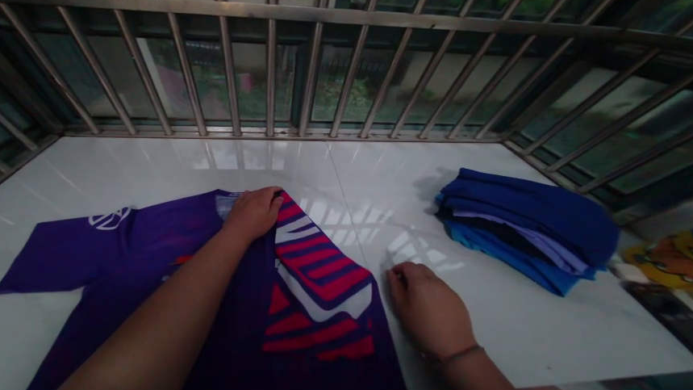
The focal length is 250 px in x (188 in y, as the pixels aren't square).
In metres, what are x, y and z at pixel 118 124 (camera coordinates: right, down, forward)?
(-0.709, -0.278, 0.623)

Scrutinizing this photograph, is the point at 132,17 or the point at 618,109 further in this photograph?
the point at 618,109

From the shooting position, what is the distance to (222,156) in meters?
0.784

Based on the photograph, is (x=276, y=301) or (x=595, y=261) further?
(x=595, y=261)

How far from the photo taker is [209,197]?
530 mm

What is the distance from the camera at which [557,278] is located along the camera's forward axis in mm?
572

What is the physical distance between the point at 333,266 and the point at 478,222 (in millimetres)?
308

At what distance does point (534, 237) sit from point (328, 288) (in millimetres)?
378

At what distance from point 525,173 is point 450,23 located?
2.061ft

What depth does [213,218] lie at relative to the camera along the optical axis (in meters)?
0.502

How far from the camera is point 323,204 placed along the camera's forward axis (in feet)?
3.812

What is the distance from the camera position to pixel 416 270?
0.460 m

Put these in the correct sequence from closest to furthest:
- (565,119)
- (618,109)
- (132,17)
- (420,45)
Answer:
(132,17) < (420,45) < (618,109) < (565,119)

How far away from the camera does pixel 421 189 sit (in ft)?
2.309

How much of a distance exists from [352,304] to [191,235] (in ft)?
1.055

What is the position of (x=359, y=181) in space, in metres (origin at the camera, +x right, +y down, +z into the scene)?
(0.046, -0.075, 1.024)

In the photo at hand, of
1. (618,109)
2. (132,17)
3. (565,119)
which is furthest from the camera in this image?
(565,119)

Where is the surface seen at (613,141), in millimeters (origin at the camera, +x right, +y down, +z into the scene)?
(683, -199, 783)

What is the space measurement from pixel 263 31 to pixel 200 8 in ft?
0.500

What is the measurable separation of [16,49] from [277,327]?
36.53 inches

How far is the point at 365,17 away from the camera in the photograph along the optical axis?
446 mm

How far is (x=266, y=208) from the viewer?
0.491 metres

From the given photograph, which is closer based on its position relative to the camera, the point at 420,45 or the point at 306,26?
the point at 306,26
